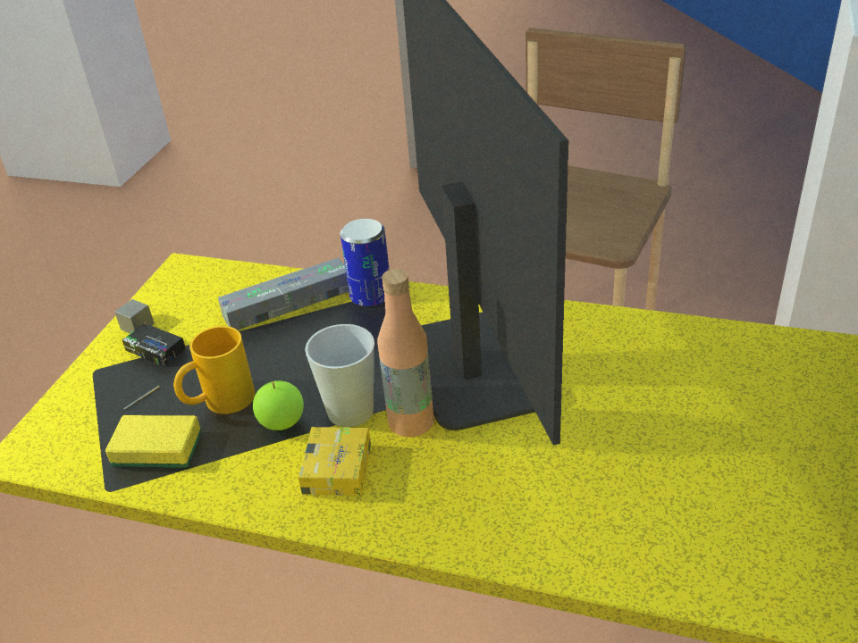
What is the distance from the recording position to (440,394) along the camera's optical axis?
1.219 meters

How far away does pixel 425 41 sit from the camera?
3.782 ft

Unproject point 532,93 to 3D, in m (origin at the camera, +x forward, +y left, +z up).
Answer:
(2.518, -0.283, 0.627)

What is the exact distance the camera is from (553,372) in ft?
2.989

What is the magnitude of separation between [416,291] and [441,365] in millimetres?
196

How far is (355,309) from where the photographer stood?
1.398 meters

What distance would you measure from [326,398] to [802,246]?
129.7 cm

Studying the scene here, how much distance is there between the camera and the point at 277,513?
3.571 feet

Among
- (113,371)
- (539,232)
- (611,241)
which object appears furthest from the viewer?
(611,241)

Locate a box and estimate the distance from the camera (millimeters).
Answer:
(335,461), 1108 millimeters

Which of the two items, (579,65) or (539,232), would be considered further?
(579,65)

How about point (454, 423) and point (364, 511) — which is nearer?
point (364, 511)

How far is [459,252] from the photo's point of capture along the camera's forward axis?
3.653 ft

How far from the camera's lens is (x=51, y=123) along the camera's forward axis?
3.581 meters

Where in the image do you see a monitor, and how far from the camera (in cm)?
(489, 226), 103.8 cm

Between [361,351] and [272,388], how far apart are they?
0.124 metres

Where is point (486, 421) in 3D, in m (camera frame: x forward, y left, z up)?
(1.178, -0.074, -0.128)

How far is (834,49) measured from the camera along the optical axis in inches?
74.86

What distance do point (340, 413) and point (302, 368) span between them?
14.5 centimetres
